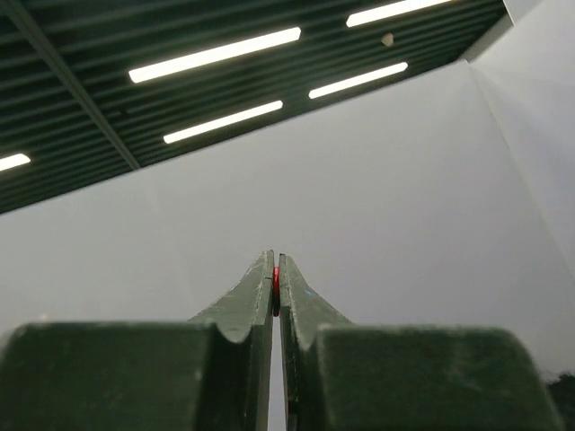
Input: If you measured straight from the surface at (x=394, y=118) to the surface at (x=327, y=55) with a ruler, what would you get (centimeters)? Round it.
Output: It comes to 236cm.
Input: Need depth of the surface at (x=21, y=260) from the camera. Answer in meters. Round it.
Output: I'd say 0.65m.
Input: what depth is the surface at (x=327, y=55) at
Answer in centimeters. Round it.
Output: Estimated at 290cm.
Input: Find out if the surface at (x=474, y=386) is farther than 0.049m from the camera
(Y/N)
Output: N
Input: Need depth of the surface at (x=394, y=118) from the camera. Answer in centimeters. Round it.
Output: That's 82cm.
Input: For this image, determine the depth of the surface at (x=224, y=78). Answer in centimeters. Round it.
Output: Roughly 261cm from the viewpoint.
